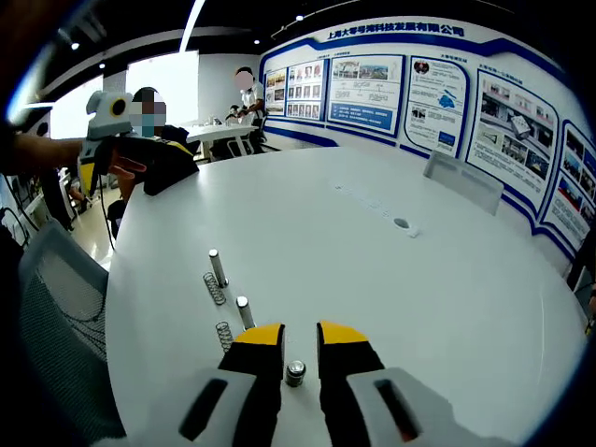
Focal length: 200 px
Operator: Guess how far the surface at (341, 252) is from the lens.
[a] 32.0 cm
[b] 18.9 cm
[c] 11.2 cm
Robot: a
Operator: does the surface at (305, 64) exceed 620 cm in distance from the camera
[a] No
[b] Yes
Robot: a
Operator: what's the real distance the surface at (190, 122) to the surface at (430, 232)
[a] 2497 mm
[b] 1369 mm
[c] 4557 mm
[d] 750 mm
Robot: c
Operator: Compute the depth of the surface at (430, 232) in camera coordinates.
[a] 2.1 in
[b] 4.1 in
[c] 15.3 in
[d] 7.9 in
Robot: c
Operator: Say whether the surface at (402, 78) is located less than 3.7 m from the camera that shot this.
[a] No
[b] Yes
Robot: b
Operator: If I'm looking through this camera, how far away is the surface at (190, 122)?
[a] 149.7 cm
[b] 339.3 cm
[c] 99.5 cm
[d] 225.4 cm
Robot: b
